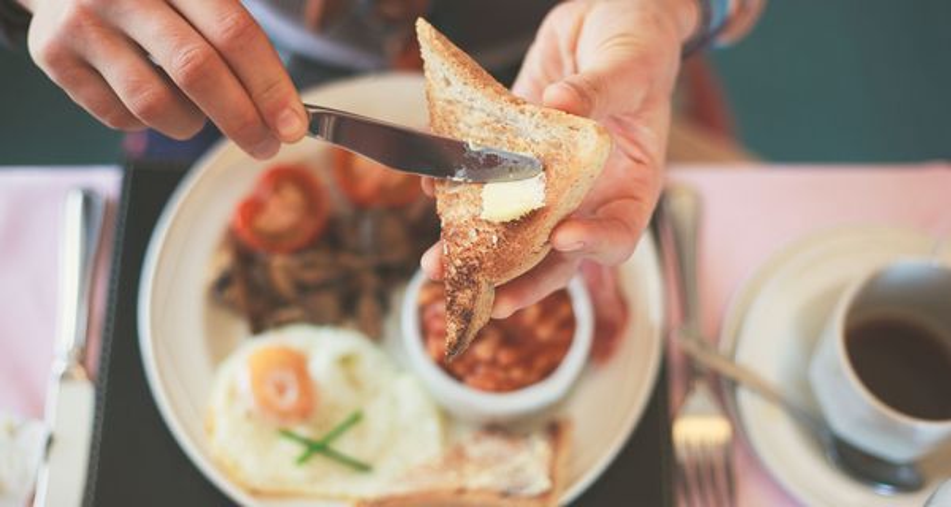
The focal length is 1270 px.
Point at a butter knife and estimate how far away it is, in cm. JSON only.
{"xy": [419, 149], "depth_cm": 52.9}
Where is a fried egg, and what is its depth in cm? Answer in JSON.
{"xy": [316, 407], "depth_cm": 64.7}
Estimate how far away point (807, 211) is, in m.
0.708
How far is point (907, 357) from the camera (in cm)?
60.9
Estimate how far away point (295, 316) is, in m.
0.676
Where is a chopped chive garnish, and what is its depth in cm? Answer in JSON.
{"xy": [325, 444], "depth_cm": 63.4}
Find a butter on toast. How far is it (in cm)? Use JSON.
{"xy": [465, 206], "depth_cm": 53.6}
